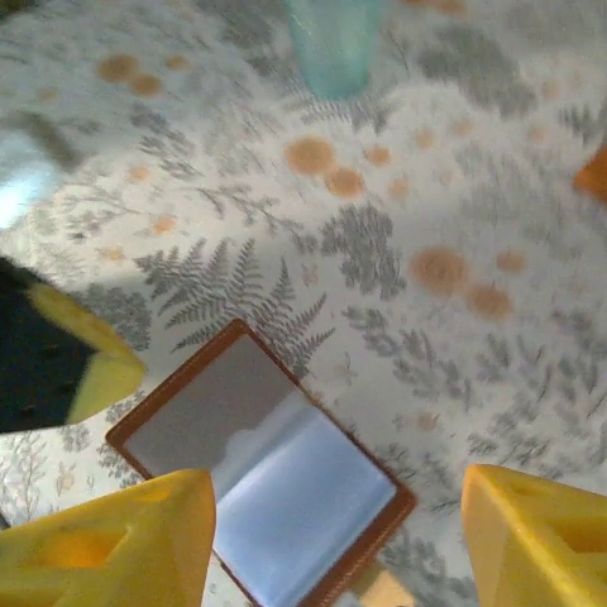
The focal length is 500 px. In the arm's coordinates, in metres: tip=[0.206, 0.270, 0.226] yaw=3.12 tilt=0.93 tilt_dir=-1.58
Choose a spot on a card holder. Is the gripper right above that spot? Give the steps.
Card holder: pixel (307, 505)
Where the gripper would land: (342, 540)
Gap right in the image ≈ -0.020 m
Gap up in the image ≈ 0.019 m
Image right, in the arm's axes = (cos(yaw), sin(yaw)) = (cos(3.12), sin(3.12)) = (-1.000, 0.022)
Image up, in the arm's axes = (-sin(yaw), cos(yaw)) = (-0.022, -1.000)
Move = gap right · image right + gap up · image up = -0.020 · (-1.000, 0.022) + 0.019 · (-0.022, -1.000) = (0.020, -0.019) m
New position = tip + move = (0.206, 0.270) + (0.020, -0.019) = (0.226, 0.251) m
Length of the move = √(0.020² + (-0.019)²) = 0.028 m
Lined up (within 0.02 m)? 0.028 ≥ 0.02, so no
